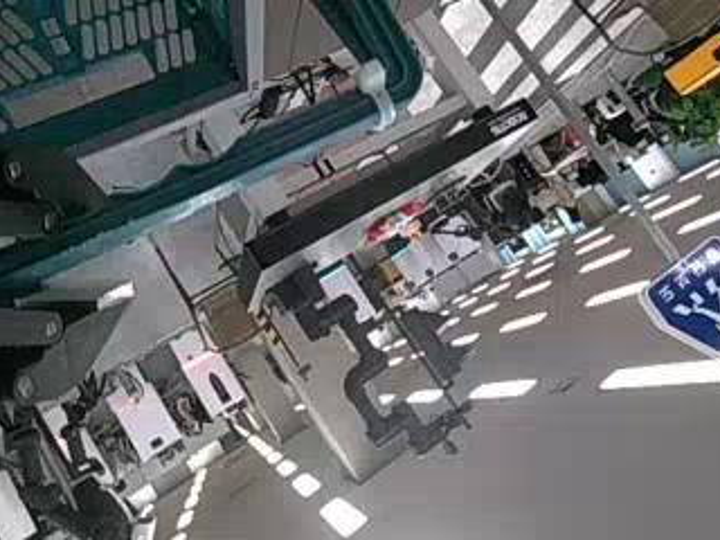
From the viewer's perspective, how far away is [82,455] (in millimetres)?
2323

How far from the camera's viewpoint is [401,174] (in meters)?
1.646

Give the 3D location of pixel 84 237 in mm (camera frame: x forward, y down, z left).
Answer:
(241, -17, 141)

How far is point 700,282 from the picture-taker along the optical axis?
1857 millimetres

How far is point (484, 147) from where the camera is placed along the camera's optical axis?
5.755 feet

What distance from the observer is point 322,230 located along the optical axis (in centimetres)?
145.0

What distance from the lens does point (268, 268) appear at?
1.380 m

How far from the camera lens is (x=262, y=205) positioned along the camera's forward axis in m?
1.501

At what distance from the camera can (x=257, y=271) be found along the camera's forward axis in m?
1.421

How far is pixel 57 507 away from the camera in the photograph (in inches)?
77.03
